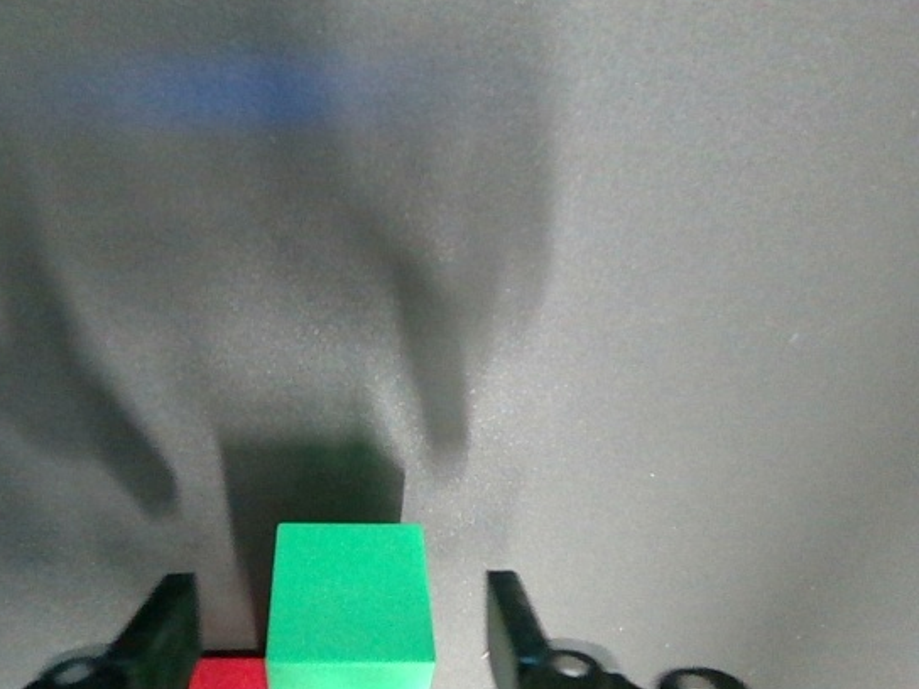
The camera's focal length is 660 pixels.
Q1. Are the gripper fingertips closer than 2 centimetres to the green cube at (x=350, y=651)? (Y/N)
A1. N

